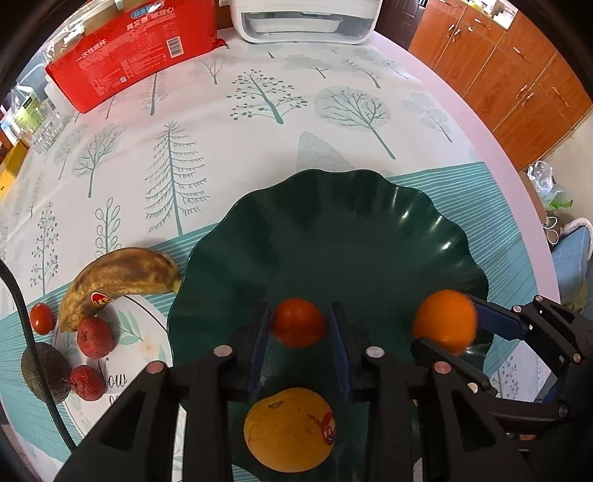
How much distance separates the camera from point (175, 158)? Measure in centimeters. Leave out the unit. 18.7
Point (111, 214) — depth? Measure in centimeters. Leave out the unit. 16.6
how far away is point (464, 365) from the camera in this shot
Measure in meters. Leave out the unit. 0.079
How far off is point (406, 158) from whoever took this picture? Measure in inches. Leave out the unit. 8.0
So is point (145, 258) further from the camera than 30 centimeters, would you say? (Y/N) N
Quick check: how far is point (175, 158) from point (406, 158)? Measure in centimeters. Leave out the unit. 23.3
